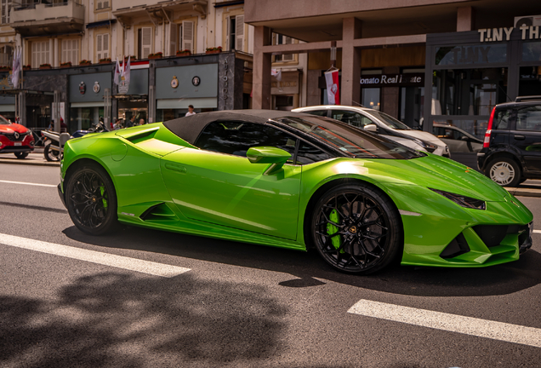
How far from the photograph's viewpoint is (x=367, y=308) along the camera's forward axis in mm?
3146

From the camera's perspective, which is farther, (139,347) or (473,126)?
(473,126)

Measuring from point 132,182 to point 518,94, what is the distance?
12.3 meters

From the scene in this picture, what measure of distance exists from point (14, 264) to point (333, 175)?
8.51 feet

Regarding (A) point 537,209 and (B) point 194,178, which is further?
(A) point 537,209

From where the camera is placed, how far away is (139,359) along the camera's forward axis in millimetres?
2430

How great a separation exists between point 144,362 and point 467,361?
4.92ft

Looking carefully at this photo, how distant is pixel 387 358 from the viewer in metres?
2.46

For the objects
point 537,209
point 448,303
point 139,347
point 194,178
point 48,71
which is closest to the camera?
point 139,347

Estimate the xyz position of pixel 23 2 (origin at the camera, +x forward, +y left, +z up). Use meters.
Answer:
(34.03, 16.14, 11.86)

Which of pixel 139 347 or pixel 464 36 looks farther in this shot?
pixel 464 36

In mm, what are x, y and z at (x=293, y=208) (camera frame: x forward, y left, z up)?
(3916, -176, -182)

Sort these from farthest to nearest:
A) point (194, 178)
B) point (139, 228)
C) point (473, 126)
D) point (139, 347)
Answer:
point (473, 126), point (139, 228), point (194, 178), point (139, 347)

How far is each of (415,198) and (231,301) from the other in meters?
1.42

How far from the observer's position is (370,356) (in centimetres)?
248

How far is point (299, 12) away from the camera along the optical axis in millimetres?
18438

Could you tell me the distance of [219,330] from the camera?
9.13 feet

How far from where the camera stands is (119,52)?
30.0 m

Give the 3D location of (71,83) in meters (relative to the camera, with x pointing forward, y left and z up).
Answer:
(31.62, 12.11, 6.12)

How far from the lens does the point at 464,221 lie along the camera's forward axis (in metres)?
3.44

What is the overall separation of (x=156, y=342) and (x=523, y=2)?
55.8 ft

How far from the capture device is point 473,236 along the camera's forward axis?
348 cm

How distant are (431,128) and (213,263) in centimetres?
1176
